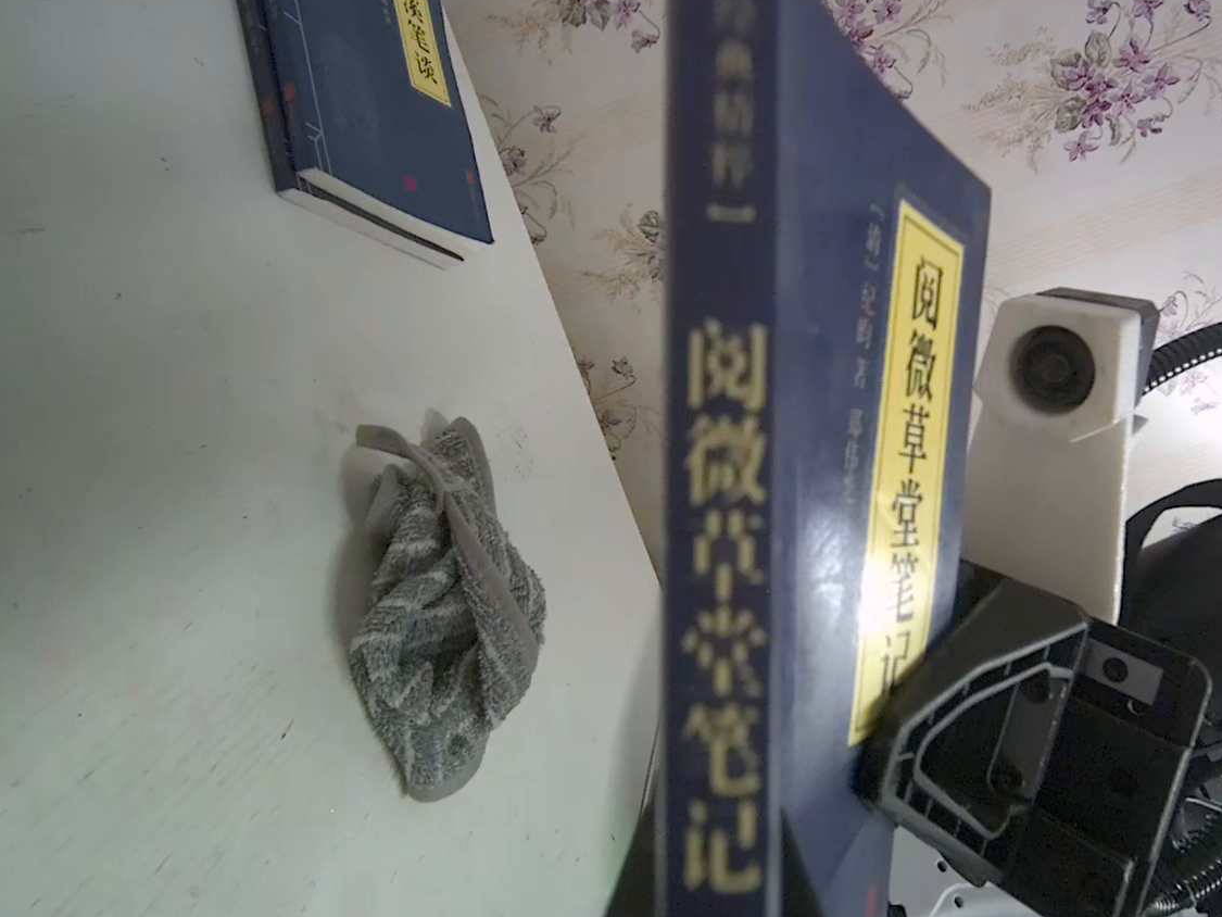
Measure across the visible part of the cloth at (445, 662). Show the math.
Actual span: about 16.7 cm
Opposite edges: (441, 797), (455, 418)
Span in pixels = sqrt((455 - 441)^2 + (797 - 418)^2) = 379 px
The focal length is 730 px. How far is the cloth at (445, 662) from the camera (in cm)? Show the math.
Distance = focal length * actual span / span in pixels = 730 * 16.7 / 379 = 32.2 cm
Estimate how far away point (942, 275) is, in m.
0.143
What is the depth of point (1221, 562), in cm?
25.3
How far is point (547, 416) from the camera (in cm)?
53.4
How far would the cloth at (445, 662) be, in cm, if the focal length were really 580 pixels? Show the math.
Distance = focal length * actual span / span in pixels = 580 * 16.7 / 379 = 25.6 cm
